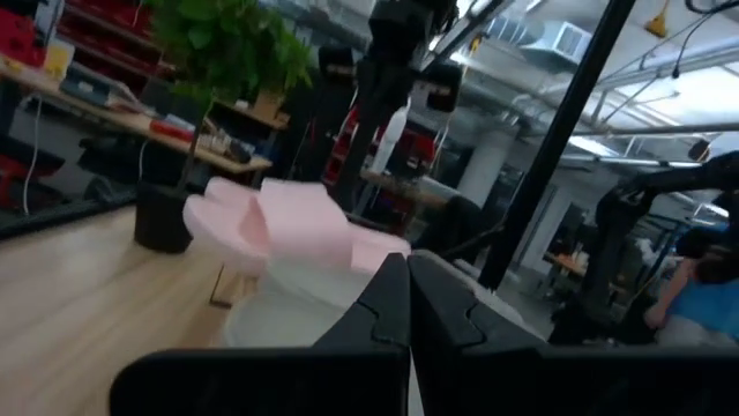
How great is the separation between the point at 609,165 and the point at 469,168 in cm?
196.2

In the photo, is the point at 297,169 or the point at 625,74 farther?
the point at 297,169

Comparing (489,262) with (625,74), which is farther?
(625,74)

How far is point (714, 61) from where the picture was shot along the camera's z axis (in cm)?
304.7

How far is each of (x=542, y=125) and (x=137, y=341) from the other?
5.748 meters

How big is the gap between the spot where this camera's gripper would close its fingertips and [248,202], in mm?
316

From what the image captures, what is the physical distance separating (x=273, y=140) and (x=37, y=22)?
9.044ft

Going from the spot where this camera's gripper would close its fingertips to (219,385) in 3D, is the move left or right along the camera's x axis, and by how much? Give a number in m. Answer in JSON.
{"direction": "left", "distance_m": 0.024}

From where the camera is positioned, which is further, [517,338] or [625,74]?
[625,74]

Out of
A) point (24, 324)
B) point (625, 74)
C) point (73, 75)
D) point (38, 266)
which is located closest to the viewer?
point (24, 324)

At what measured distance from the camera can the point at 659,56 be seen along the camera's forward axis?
3464 millimetres

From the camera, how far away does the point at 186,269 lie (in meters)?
0.575

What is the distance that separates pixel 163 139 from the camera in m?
1.956

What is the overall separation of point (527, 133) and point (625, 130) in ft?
3.903

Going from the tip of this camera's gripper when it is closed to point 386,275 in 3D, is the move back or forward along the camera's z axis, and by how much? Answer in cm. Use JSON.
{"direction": "back", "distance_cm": 2.0}

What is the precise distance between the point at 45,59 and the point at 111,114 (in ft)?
2.429

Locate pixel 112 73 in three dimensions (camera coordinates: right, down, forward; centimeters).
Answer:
(-318.1, -169.6, 453.6)

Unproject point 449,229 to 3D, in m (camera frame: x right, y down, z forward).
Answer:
(0.488, 0.110, 2.353)

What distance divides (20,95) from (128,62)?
2553 millimetres

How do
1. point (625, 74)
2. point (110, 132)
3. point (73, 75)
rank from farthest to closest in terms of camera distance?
point (625, 74) → point (110, 132) → point (73, 75)

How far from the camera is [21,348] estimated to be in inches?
12.80

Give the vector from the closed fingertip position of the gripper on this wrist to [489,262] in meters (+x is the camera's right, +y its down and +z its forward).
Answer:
(0.244, 0.092, 0.703)

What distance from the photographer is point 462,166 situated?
536.6 cm

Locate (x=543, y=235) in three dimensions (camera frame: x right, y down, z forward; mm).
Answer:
(2448, 334, 5331)

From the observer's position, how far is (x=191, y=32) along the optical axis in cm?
46.1

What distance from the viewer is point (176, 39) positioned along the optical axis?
18.52 inches

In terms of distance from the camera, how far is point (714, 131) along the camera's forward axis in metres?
3.822
